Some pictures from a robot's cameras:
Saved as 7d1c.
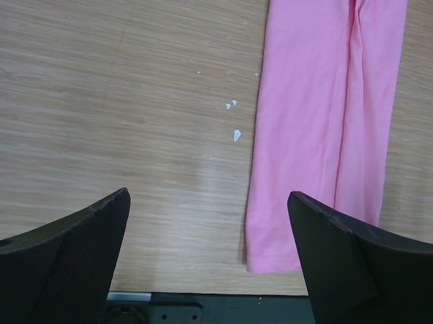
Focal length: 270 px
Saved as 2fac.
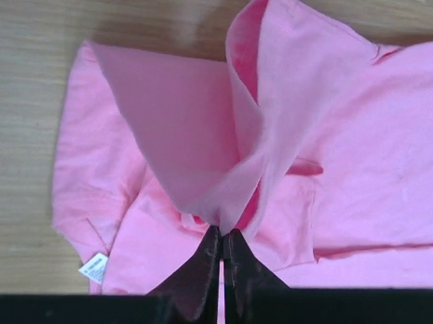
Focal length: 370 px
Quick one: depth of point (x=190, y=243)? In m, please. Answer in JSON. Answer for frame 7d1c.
{"answer_m": 0.357}
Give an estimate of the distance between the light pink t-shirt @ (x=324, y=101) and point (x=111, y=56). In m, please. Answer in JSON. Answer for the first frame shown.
{"answer_m": 0.302}
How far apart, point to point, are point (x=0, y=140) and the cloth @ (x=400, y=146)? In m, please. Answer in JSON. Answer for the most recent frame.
{"answer_m": 0.332}
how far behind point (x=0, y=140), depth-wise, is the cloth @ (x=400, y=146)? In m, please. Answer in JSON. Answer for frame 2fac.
{"answer_m": 0.054}
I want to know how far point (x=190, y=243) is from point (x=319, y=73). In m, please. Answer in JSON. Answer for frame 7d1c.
{"answer_m": 0.306}
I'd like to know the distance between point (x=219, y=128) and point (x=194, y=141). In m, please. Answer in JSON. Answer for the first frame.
{"answer_m": 0.039}
